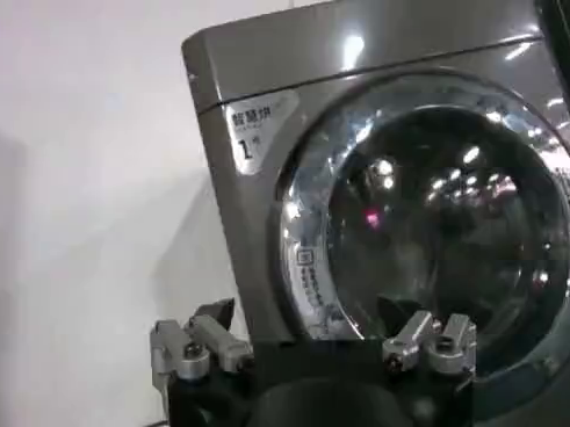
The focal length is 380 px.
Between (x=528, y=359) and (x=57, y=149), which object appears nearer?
(x=528, y=359)

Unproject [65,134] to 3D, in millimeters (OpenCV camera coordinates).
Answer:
(-762, -276, 1342)

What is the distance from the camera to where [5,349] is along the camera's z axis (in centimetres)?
122.5

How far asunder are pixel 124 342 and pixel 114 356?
2.11 inches

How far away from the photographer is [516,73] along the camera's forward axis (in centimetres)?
70.4

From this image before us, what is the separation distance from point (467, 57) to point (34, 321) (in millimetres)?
1425

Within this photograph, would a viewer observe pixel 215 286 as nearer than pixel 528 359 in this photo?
No

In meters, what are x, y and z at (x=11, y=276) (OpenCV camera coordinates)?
(-0.895, 0.207, 1.259)

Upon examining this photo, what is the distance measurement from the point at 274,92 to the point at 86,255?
0.983m

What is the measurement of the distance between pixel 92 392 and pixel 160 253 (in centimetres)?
49.3

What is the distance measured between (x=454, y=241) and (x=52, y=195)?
1265mm

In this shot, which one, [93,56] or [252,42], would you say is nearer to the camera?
[252,42]

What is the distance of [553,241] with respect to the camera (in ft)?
2.180

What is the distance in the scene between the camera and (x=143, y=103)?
1.393 meters

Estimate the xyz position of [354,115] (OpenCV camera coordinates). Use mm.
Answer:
(116, -163, 637)

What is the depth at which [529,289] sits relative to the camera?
66.6 centimetres

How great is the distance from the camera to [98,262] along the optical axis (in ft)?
4.264

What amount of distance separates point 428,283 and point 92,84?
4.313 ft

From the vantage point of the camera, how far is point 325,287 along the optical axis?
0.597 m

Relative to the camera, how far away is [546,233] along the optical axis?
668mm

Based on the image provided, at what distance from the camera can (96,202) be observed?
1.326m
